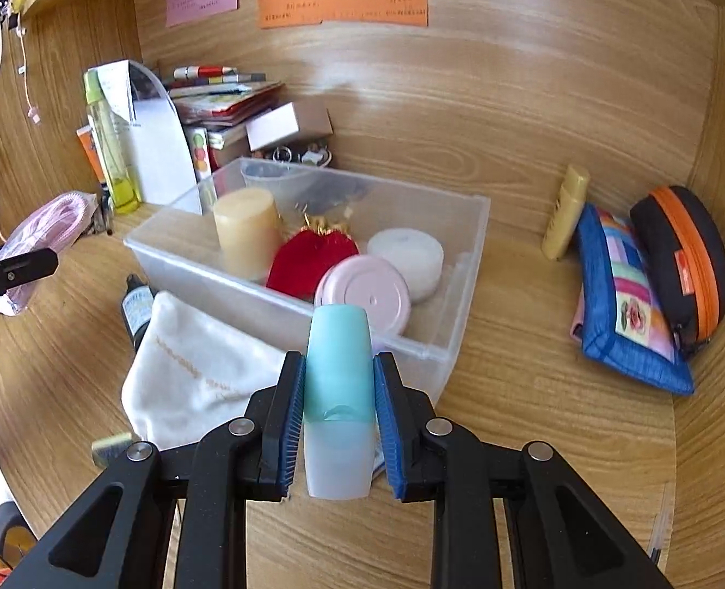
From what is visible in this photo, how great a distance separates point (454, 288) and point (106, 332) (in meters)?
0.311

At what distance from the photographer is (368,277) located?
8.37 inches

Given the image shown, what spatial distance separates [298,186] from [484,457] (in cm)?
29.9

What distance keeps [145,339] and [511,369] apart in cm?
25.3

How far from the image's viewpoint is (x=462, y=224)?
0.891 ft

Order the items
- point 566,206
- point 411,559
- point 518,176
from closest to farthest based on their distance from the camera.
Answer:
point 411,559 → point 566,206 → point 518,176

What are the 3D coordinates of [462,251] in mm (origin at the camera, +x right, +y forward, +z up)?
(89, 288, 38)

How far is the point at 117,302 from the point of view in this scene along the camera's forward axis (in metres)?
0.267

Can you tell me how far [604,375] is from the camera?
222mm

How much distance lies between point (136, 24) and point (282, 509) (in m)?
0.669

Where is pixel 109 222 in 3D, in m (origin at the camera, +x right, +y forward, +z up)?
(-0.350, 0.365, 0.097)

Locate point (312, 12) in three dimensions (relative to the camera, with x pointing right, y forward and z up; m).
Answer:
(-0.048, 0.275, 0.313)

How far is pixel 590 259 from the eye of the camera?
24.2 centimetres

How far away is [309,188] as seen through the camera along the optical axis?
309 mm

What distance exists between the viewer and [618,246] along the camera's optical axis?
0.753 ft

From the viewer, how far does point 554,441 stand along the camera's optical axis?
18.8cm

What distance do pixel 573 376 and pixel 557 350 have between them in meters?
0.027

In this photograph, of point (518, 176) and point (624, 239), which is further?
point (518, 176)

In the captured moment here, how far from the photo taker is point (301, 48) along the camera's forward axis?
1.021ft

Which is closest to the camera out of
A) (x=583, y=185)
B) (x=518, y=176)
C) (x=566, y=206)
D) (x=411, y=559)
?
(x=411, y=559)

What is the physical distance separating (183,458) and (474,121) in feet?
1.189

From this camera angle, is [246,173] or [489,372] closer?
[489,372]

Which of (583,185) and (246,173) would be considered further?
(246,173)
